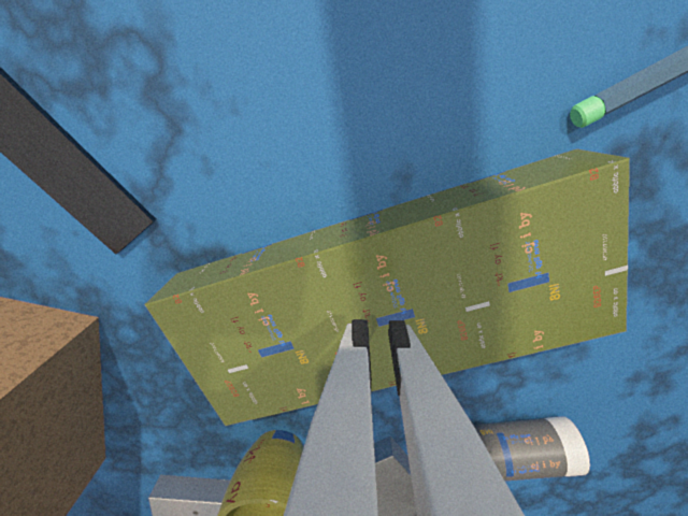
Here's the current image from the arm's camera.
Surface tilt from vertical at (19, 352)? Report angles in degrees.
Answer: 0
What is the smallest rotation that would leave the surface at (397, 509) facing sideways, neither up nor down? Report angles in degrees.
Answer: 90
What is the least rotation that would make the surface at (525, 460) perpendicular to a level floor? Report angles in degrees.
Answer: 57
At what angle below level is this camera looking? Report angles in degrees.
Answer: 66
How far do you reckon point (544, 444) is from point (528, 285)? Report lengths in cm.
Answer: 12.3
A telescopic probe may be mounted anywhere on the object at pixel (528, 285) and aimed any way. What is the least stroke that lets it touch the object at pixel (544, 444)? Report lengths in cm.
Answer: 7.3
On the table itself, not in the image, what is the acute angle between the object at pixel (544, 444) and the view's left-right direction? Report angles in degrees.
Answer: 8
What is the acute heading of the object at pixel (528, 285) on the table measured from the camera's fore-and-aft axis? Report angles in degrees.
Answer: 70
